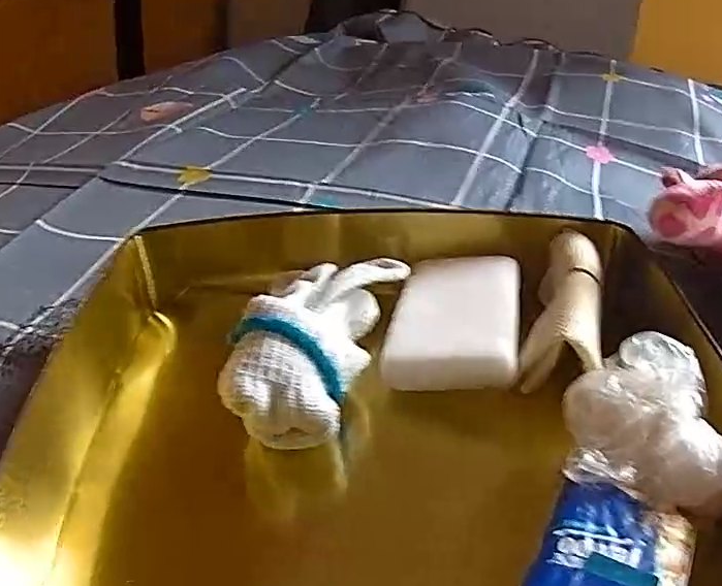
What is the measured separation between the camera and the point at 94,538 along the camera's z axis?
22.6cm

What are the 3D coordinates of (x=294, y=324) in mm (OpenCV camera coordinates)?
(-26, 12, 254)

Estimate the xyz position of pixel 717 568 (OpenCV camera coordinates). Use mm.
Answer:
(137, 102, 199)

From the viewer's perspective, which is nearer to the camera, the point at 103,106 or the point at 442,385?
the point at 442,385

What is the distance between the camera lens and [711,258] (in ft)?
1.15

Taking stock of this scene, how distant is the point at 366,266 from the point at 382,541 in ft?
0.44

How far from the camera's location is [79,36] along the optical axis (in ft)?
3.17

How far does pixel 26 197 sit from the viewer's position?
51.0cm

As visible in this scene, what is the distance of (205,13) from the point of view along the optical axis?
1.28 metres

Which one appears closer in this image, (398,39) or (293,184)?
(293,184)

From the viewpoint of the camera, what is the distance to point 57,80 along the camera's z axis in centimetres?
95.0

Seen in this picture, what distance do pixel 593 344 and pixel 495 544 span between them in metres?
0.10

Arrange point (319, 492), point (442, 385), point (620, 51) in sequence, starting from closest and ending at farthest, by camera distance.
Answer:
1. point (319, 492)
2. point (442, 385)
3. point (620, 51)

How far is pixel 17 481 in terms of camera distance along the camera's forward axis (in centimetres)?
19.9

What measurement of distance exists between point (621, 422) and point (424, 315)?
0.11 m

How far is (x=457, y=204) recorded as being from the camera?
1.495 feet

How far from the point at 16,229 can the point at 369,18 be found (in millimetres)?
739

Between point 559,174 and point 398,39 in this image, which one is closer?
point 559,174

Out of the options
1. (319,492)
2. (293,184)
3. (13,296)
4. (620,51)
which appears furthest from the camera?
(620,51)

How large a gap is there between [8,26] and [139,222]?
656 millimetres

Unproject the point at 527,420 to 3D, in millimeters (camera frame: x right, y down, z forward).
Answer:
(74, 56, 272)

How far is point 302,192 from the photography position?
47.5 centimetres

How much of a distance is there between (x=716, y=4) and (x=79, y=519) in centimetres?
102.2
